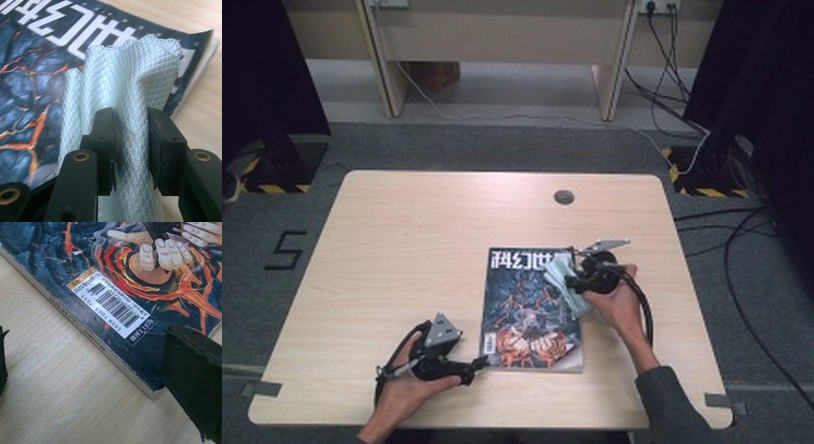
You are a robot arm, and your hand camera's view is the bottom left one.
Could you estimate how far pixel 16,361 is from the camera?
A. 16 cm B. 10 cm C. 7 cm D. 23 cm
B. 10 cm
Determine whether the barcode label located at 114,304 is located at a distance greater than 6.4 cm from the camera.
A. No B. Yes
B. Yes
Range to pixel 207,256?
A. 7 cm B. 16 cm
B. 16 cm
